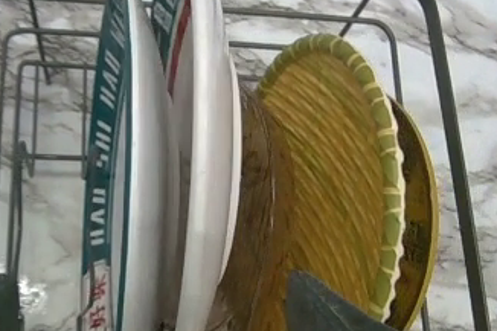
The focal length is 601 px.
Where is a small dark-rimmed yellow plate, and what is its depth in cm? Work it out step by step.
Position in the image: (423, 214)
Edge pixels: (410, 327), (416, 127)
Size in pixels = √((416 - 410)² + (327 - 127)²) = 200 px
True size ≈ 8.7 cm
Depth = focal length × true size / size in pixels = 601 × 8.7 / 200 = 26.1 cm
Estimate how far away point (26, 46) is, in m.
0.401
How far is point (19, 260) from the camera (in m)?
0.363
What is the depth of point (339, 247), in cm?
25.6
